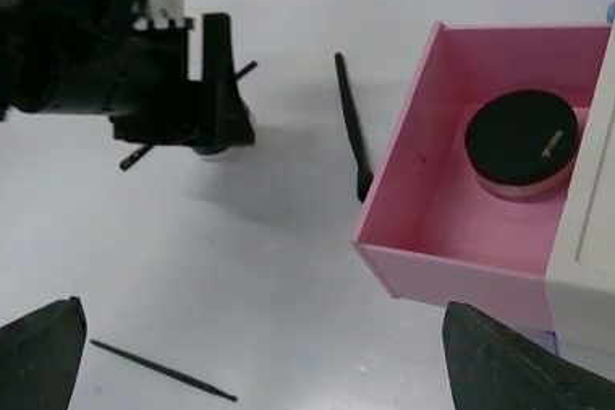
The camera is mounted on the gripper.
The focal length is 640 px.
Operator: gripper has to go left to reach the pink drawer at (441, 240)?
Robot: No.
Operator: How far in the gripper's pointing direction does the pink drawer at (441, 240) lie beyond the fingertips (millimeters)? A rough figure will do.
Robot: 162
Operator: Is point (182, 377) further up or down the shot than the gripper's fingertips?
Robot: Down.
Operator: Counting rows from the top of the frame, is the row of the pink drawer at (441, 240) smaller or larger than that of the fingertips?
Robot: Smaller.
